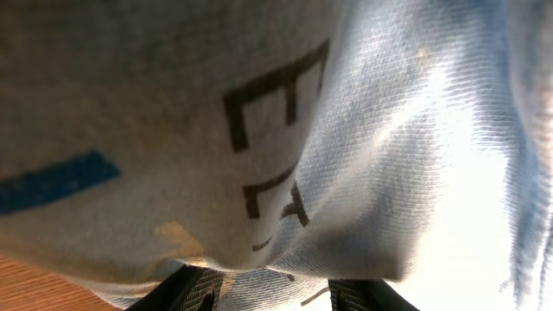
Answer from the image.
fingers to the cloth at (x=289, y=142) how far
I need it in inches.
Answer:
~1.8 in
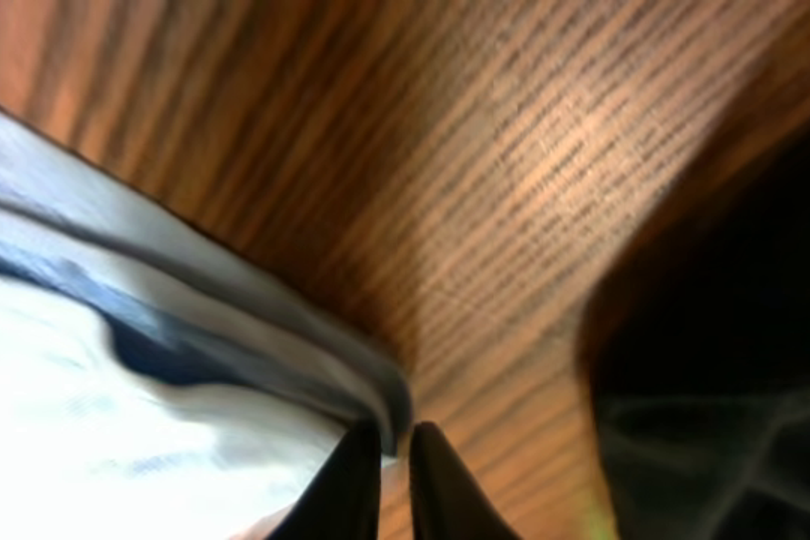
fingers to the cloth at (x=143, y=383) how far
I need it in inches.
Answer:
~2.0 in
